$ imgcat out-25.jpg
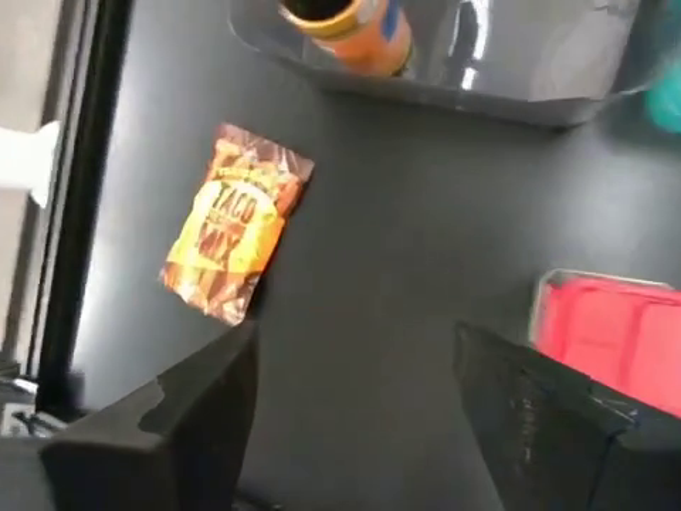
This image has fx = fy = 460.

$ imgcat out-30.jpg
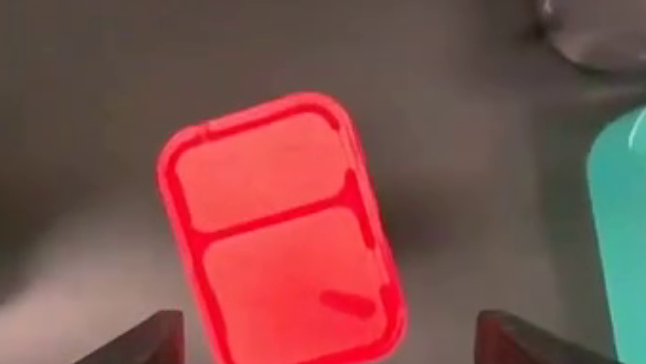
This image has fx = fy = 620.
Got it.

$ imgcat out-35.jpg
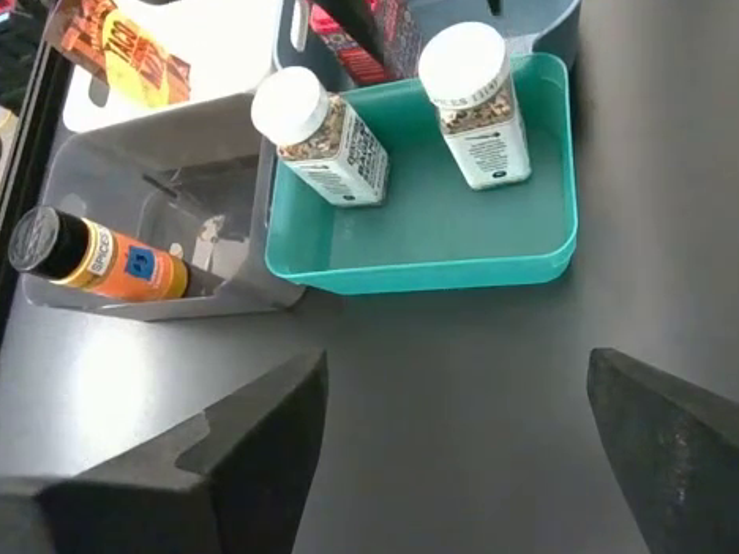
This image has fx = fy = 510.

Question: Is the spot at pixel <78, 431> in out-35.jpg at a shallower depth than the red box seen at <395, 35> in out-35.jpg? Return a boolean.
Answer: false

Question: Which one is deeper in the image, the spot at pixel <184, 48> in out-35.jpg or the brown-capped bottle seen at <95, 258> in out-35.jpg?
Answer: spot at pixel <184, 48> in out-35.jpg

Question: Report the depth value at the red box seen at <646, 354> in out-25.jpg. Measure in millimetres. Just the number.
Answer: 178

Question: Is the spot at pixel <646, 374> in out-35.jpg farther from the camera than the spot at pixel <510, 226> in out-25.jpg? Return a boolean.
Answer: false

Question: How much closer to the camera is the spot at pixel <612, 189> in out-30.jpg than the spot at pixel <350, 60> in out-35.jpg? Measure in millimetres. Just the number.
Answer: 171

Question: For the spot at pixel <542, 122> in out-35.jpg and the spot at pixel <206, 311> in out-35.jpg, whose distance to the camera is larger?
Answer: spot at pixel <206, 311> in out-35.jpg

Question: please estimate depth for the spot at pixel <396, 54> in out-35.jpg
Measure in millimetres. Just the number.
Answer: 374

